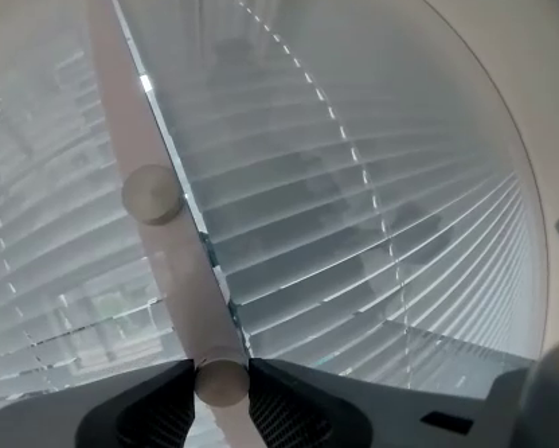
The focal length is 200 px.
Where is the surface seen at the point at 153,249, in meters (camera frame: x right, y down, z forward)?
(-0.063, 0.011, 0.088)

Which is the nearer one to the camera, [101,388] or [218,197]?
[101,388]

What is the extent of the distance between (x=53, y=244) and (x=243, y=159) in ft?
0.500

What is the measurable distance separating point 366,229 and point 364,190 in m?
0.033

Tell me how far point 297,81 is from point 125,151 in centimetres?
15.9

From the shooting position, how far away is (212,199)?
133 millimetres

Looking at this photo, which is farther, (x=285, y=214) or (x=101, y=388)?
(x=285, y=214)

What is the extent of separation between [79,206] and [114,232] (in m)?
0.035

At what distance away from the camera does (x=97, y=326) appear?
8.9cm

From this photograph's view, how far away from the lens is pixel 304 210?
15.6 cm

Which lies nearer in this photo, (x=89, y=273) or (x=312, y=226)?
(x=89, y=273)

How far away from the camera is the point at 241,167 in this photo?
143 mm

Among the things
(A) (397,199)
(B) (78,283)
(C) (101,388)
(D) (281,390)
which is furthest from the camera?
(A) (397,199)

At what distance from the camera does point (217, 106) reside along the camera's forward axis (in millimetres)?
144

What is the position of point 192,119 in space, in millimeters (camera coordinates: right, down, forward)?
(-59, -80, 137)

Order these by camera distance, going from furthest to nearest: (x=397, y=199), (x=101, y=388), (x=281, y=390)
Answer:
(x=397, y=199) → (x=281, y=390) → (x=101, y=388)

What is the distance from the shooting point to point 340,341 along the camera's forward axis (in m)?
0.156

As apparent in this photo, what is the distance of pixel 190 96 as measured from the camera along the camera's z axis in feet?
0.455

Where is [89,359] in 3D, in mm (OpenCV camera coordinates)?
(-131, 94, 81)

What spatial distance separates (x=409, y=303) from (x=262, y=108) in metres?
0.221

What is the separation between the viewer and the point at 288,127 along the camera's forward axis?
163 millimetres

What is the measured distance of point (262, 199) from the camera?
145 millimetres

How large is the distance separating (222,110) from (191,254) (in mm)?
114
